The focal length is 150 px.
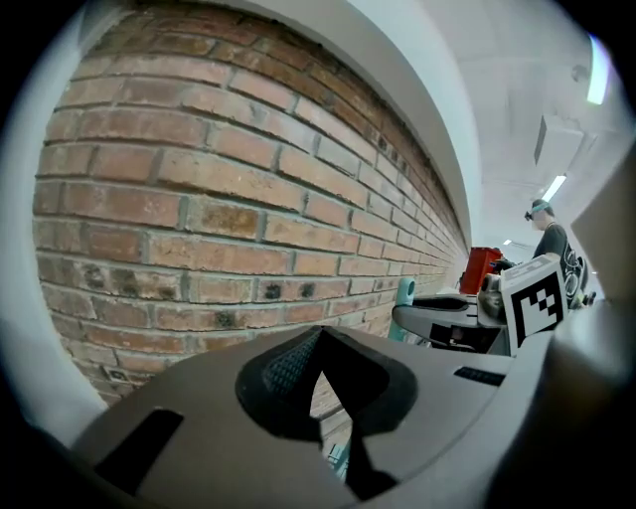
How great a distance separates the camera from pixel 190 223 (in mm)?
172

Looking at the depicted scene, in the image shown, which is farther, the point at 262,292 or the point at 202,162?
the point at 262,292

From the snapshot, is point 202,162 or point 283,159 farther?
point 283,159

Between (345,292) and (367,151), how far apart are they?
1.201 feet

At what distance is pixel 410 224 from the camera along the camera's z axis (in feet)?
1.710

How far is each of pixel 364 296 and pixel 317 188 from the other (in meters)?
0.345

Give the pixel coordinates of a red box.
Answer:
(484, 265)

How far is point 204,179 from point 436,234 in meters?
1.040

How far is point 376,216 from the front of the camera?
0.389m

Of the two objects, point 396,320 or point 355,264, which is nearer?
point 396,320

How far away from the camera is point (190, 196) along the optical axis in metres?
0.163

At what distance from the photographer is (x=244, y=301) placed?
24.5 cm

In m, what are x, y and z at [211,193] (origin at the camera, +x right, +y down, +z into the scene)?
(-0.155, -0.086, 0.179)

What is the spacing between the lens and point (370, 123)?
0.986 feet

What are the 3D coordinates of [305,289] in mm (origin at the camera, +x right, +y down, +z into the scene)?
(-30, 77, 313)

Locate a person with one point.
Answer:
(553, 239)

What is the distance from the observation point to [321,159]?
26.1 cm

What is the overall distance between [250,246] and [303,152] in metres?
0.188

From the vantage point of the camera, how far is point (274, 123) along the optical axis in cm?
19.7
